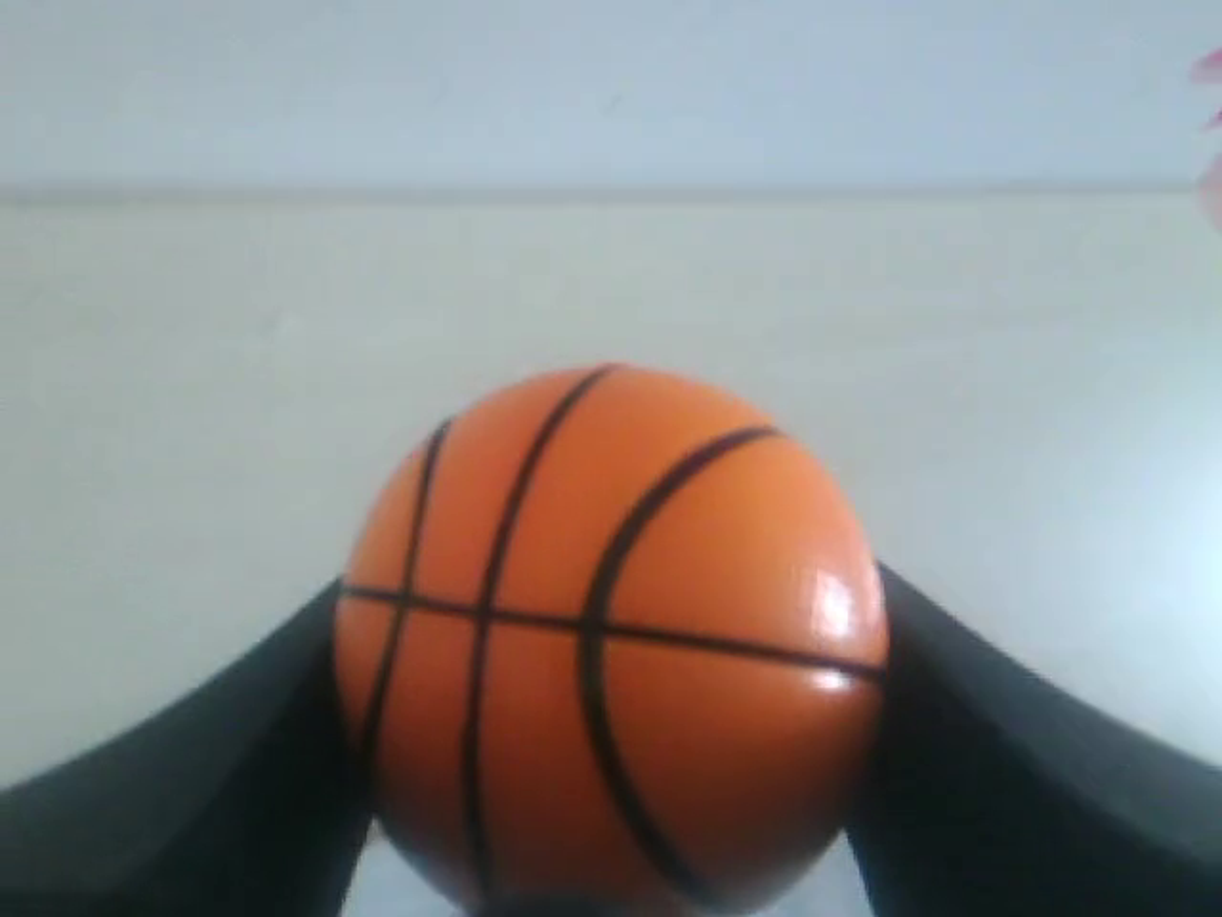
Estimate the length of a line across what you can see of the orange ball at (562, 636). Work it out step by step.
Physical size ≈ 5.4 cm
Opposite edges: (334, 632), (886, 644)
Size in the image = √((886 - 334)² + (644 - 632)²) = 552 px
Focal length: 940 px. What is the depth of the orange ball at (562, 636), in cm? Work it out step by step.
Distance = focal length × physical size / size in the image = 940 × 5.4 / 552 = 9.2 cm
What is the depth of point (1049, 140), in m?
0.368
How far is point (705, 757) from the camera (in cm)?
8.5
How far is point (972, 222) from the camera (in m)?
0.394
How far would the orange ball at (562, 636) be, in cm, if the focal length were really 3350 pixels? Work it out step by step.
Distance = focal length × physical size / size in the image = 3350 × 5.4 / 552 = 32.8 cm
